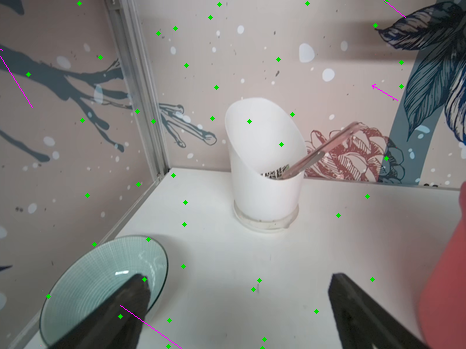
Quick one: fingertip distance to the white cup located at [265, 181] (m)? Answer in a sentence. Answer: The white cup located at [265, 181] sits 0.174 m from the gripper's fingertips.
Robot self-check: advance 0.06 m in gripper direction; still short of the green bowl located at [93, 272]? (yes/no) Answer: Yes.
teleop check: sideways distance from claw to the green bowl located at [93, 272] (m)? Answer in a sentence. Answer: To line the gripper up with the green bowl located at [93, 272], it needs to move 0.170 m to the left.
